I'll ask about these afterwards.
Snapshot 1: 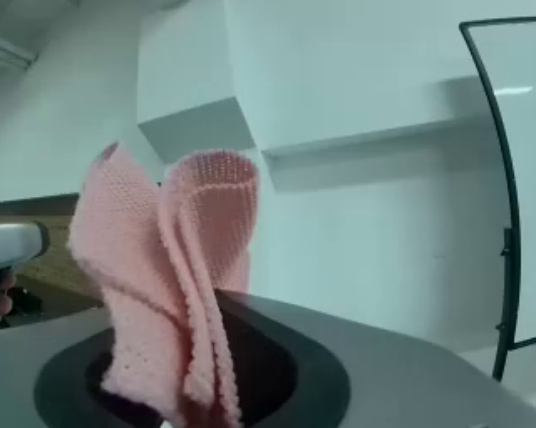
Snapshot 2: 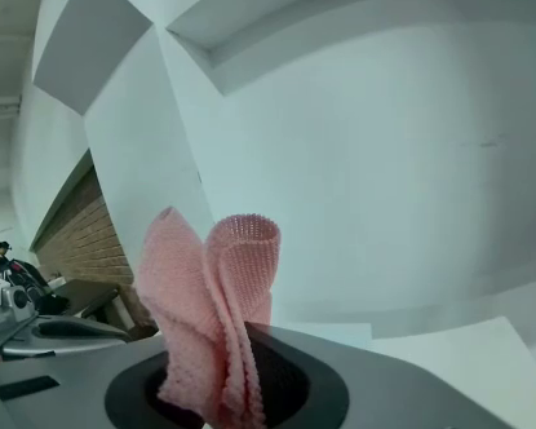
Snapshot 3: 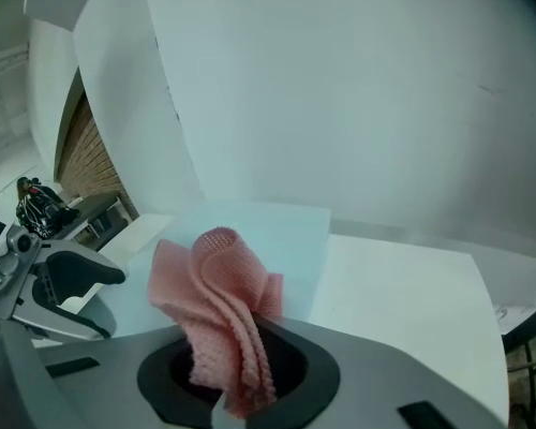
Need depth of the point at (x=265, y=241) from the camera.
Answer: The distance between the lens and the point at (x=265, y=241) is 18.9 centimetres.
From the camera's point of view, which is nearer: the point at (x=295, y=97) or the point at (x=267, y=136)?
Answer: When the point at (x=295, y=97) and the point at (x=267, y=136) are compared by distance to the camera, the closer is the point at (x=295, y=97).
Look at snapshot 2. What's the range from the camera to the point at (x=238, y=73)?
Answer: Looking through the camera, the point at (x=238, y=73) is about 43.2 centimetres away.
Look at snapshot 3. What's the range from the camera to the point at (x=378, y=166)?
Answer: The point at (x=378, y=166) sits 24.2 centimetres from the camera.
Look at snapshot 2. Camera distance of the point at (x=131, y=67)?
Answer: The point at (x=131, y=67) appears at a camera distance of 31.5 centimetres.
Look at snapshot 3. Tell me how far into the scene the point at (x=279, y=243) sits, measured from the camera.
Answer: The point at (x=279, y=243) is at a depth of 18.3 centimetres.
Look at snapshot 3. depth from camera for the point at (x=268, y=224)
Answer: The point at (x=268, y=224) lies at roughly 21.2 centimetres from the camera.
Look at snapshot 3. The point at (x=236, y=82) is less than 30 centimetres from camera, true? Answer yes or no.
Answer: Yes
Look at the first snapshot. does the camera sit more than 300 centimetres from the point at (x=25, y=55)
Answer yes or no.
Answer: No
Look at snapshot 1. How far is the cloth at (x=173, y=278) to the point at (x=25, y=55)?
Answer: Measured in 3D, the distance from the cloth at (x=173, y=278) to the point at (x=25, y=55) is 274.1 centimetres.
